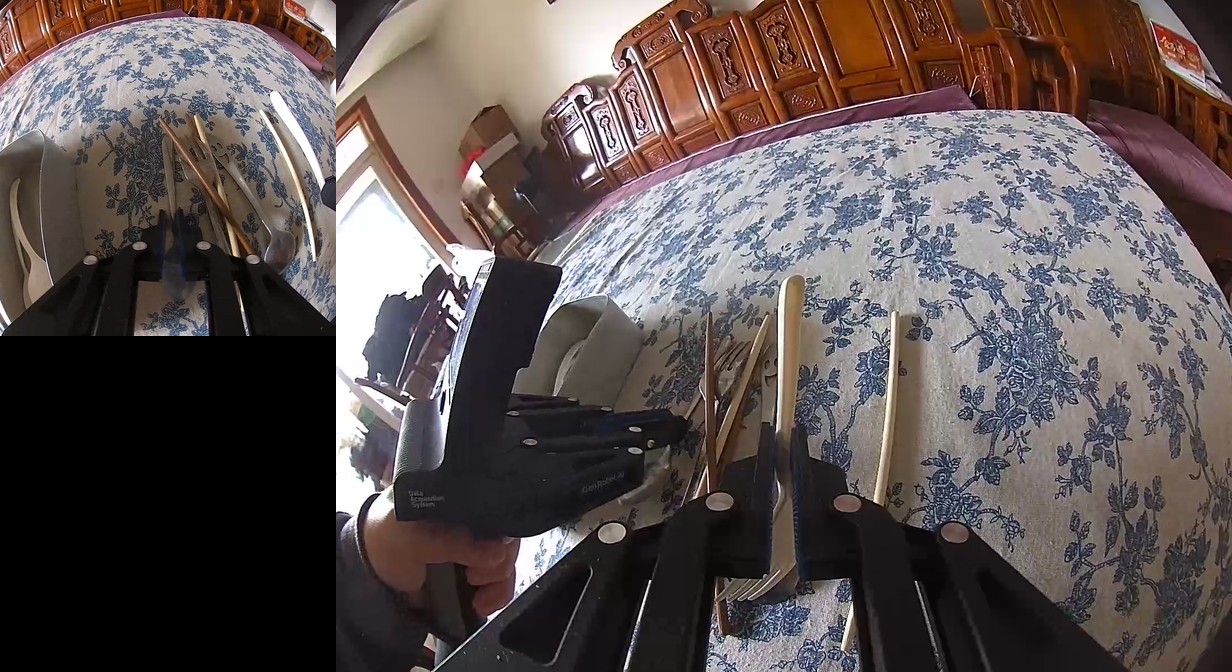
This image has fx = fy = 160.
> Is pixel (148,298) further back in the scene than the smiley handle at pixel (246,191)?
No
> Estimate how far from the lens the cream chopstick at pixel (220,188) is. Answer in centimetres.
12.5
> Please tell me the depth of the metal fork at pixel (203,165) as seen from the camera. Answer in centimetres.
12.5
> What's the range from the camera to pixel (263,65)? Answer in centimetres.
21.3
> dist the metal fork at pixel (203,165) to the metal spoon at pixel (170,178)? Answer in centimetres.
3.2
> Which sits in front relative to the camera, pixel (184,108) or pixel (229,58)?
pixel (184,108)
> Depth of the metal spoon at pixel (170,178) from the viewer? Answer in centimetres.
14.0
